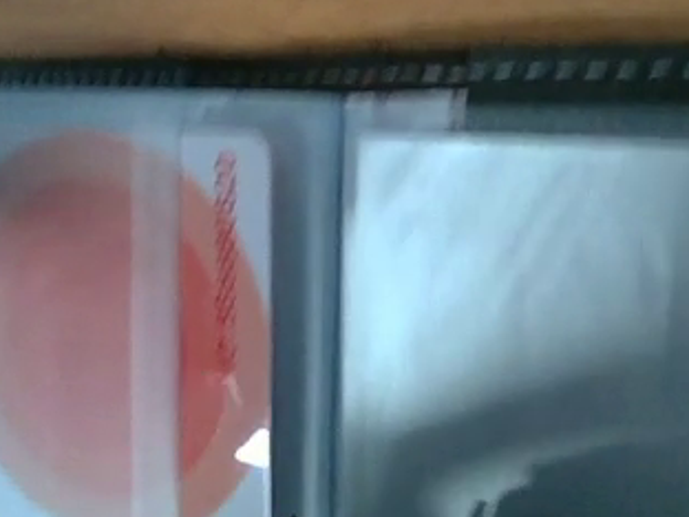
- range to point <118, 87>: 0.111 m
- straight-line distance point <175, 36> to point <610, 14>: 0.059 m
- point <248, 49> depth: 0.113 m
